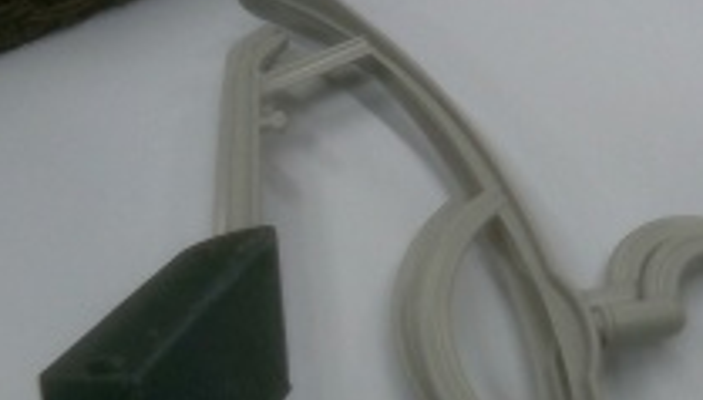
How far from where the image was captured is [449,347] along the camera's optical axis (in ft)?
0.689

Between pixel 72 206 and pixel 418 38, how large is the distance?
16.6 centimetres

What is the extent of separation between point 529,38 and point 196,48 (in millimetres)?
158

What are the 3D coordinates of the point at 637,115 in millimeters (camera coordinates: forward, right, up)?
(293, 120, 36)

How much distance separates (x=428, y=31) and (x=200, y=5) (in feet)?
0.398

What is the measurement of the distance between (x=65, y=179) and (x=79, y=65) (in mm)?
78

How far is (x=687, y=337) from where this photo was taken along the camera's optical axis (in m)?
0.218

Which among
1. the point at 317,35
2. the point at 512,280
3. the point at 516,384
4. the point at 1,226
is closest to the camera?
the point at 516,384

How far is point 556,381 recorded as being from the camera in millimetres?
209

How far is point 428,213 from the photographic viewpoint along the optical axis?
273 mm

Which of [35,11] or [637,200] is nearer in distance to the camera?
[637,200]

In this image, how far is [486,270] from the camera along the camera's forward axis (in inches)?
9.84

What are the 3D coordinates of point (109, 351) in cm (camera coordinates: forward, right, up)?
(7.3, -2.2, -1.4)

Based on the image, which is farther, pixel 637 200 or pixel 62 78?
pixel 62 78

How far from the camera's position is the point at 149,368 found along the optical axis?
0.071 m

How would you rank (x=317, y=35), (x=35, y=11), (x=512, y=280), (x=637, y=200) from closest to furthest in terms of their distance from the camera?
(x=512, y=280), (x=637, y=200), (x=317, y=35), (x=35, y=11)

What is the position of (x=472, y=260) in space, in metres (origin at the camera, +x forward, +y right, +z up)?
(0.254, 0.043, -0.021)

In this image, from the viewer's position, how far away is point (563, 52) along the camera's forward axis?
329 millimetres

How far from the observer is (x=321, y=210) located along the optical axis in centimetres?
28.4

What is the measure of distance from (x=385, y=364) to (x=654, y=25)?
8.57 inches

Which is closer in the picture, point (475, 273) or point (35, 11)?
point (475, 273)

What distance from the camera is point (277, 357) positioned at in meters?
0.098

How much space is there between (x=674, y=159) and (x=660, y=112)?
0.097 ft
